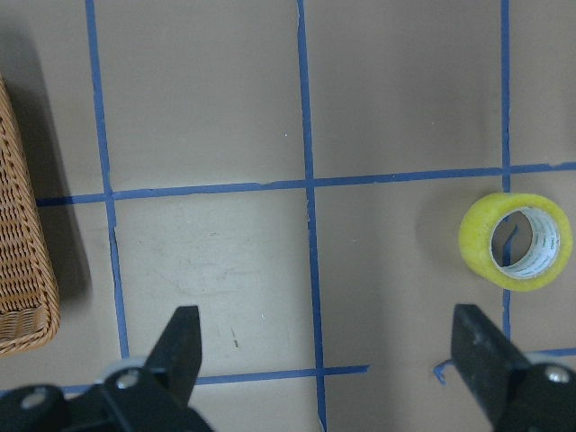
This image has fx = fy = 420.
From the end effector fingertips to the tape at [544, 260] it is 431 millimeters.
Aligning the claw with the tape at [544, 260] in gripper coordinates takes 271 millimeters to the right and 82 millimeters down.
